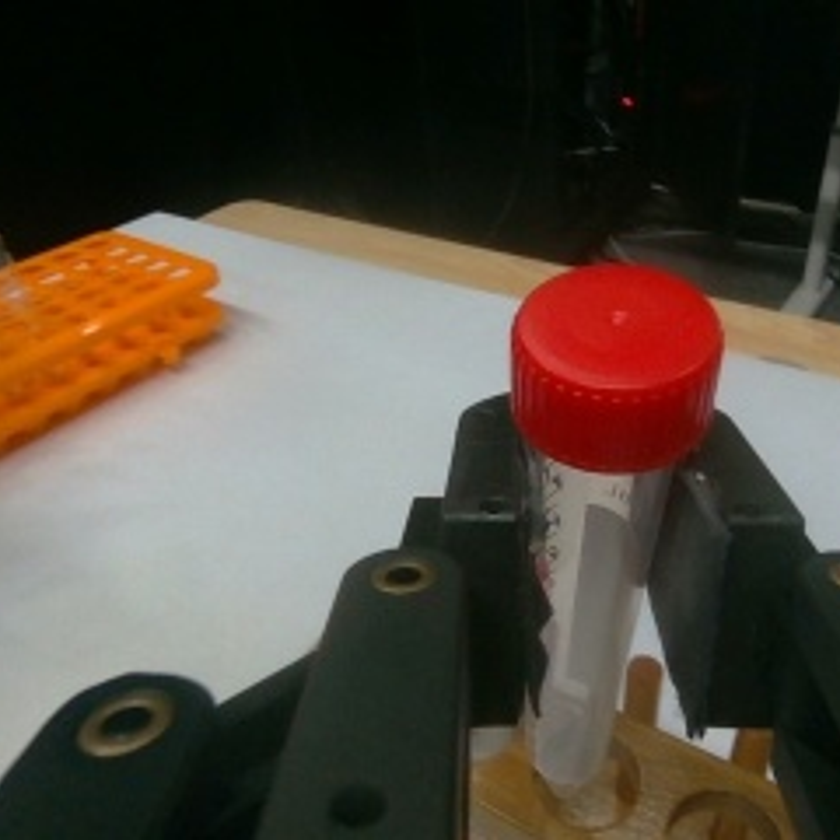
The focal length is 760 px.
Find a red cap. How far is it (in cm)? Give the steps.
Position in the image: (614, 341)
Opposite edges: (512, 369), (719, 369)
Size in pixels = 719 - 512 = 207 px
Actual size ~ 1.9 cm
Depth = focal length * actual size / size in pixels = 760 * 1.9 / 207 = 7.0 cm
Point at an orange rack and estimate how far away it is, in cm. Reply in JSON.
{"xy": [43, 337], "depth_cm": 40.1}
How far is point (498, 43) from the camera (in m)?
1.462
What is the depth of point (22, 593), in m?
0.320
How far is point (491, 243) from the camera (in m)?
1.714
